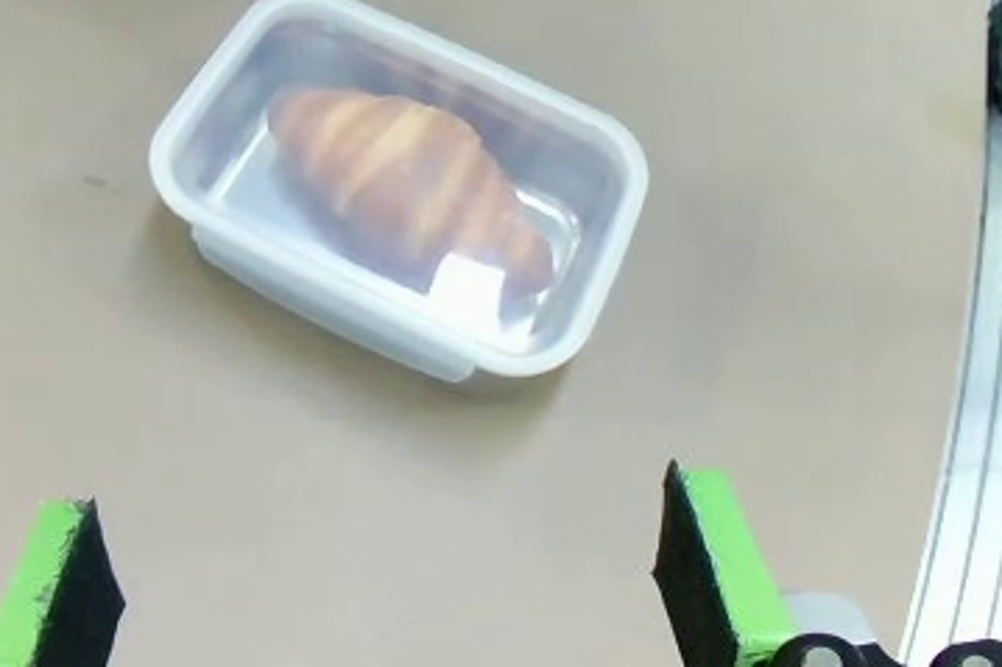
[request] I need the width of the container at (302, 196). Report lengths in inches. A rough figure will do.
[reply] Approx. 6in
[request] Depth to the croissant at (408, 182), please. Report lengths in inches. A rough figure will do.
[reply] Approx. 18in
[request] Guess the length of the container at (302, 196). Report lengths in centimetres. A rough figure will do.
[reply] Approx. 21cm
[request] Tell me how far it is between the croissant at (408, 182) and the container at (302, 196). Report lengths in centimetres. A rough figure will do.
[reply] Approx. 5cm
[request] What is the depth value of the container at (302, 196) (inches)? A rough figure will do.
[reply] Approx. 19in
